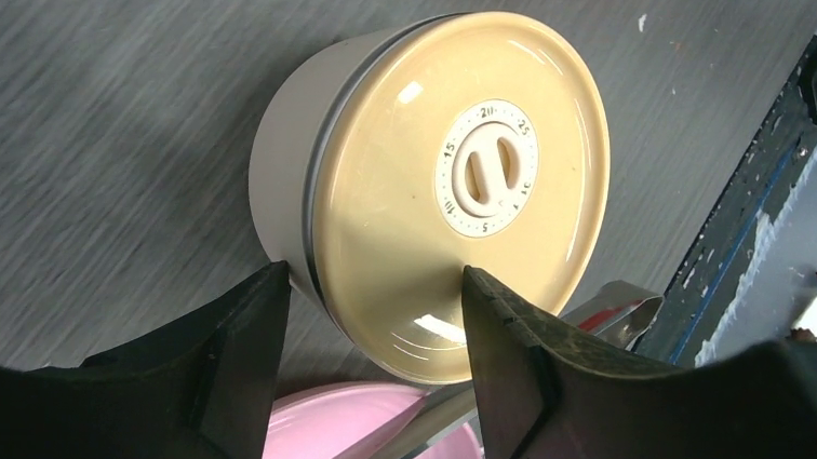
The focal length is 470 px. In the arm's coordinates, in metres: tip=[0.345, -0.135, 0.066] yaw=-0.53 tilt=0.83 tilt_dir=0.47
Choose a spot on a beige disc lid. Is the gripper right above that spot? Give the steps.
Beige disc lid: at (433, 204)
Going straight down, the gripper lands at: (373, 274)
Gap right in the picture ≈ 0.010 m
Gap up in the picture ≈ 0.025 m
Picture right, in the arm's axes = (cos(yaw), sin(yaw)) = (cos(-0.53), sin(-0.53)) = (0.863, -0.506)
Picture up, in the arm's axes = (-sin(yaw), cos(yaw)) = (0.506, 0.863)
Move = gap right · picture right + gap up · picture up = 0.010 · (0.863, -0.506) + 0.025 · (0.506, 0.863) = (0.021, 0.017) m
Goal = tip + move = (0.345, -0.135) + (0.021, 0.017) = (0.366, -0.118) m
Length of the move = √(0.021² + 0.017²) = 0.027 m
Lined up (within 0.02 m)? 0.027 ≥ 0.02, so no
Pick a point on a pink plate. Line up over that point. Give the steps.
Pink plate: at (322, 418)
Going straight down, the gripper lands at: (373, 274)
Gap right in the picture ≈ -0.005 m
Gap up in the picture ≈ -0.069 m
Picture right, in the arm's axes = (cos(yaw), sin(yaw)) = (cos(-0.53), sin(-0.53)) = (0.863, -0.506)
Picture up, in the arm's axes = (-sin(yaw), cos(yaw)) = (0.506, 0.863)
Move = gap right · picture right + gap up · picture up = -0.005 · (0.863, -0.506) + (-0.069) · (0.506, 0.863) = (-0.039, -0.057) m
Goal = tip + move = (0.345, -0.135) + (-0.039, -0.057) = (0.306, -0.192) m
Length of the move = √((-0.039)² + (-0.057)²) = 0.069 m
Already lined up (within 0.02 m)? 0.069 ≥ 0.02, so no
